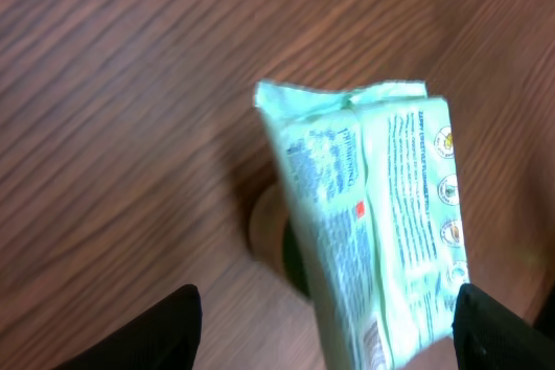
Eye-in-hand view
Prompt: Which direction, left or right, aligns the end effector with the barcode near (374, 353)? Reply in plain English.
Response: In the photo, the barcode near (374, 353) is found to the right of the gripper.

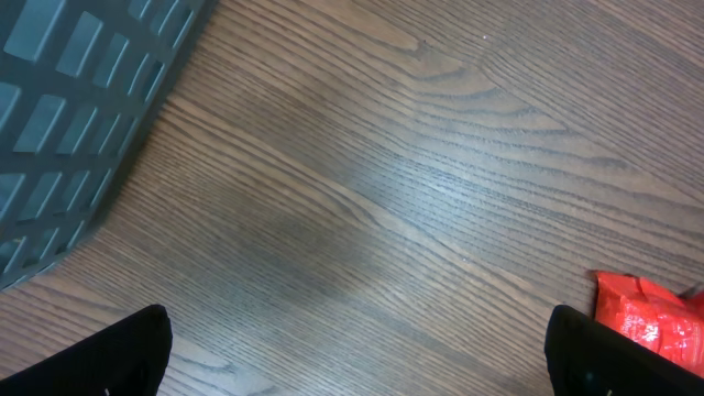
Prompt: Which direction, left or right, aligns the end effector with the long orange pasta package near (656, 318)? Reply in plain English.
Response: In the photo, the long orange pasta package near (656, 318) is found to the right of the gripper.

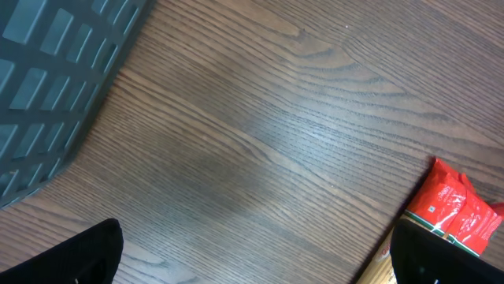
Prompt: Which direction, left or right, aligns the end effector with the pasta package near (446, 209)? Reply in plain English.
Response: In the photo, the pasta package near (446, 209) is found to the right of the gripper.

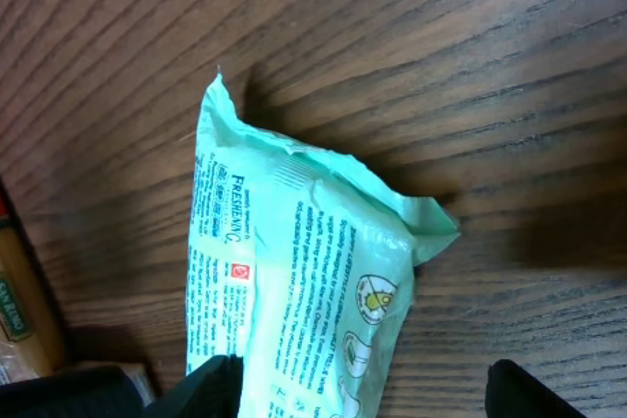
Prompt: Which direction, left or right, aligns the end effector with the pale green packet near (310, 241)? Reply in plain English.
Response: In the photo, the pale green packet near (310, 241) is found to the left of the gripper.

